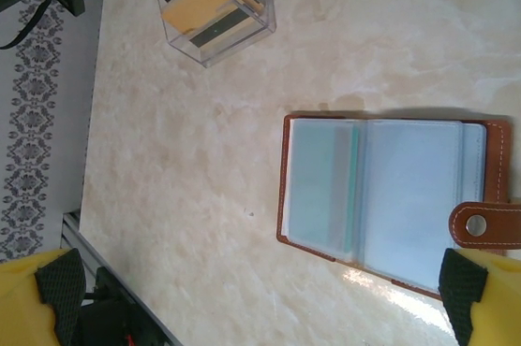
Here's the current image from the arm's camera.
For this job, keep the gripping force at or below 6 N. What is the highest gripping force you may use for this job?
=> The highest gripping force I may use is 6 N.
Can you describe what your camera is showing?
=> An open brown card holder with clear sleeves lies on a beige marbled surface, with a clear plastic box near the top and yellow and black gripper fingers at the lower corners.
Hey, is the open card holder at pixel (392, 199) within 360 millimetres of your fingertips right now?
=> yes
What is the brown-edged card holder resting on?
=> A beige marbled surface
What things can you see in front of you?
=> Card holder, clear plastic box, marbled surface, gripper fingers
